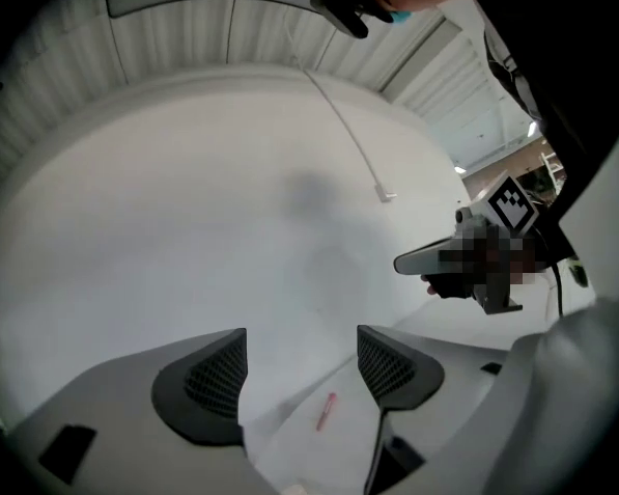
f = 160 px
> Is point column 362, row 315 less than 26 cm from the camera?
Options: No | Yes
No
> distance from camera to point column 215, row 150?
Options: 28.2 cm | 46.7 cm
46.7 cm
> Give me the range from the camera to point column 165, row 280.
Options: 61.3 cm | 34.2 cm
34.2 cm
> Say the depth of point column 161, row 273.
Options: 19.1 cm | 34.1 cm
34.1 cm
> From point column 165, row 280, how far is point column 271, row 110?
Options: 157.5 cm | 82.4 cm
82.4 cm
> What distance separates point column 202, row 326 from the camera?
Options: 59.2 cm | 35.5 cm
35.5 cm
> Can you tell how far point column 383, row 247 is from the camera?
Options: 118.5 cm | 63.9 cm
63.9 cm
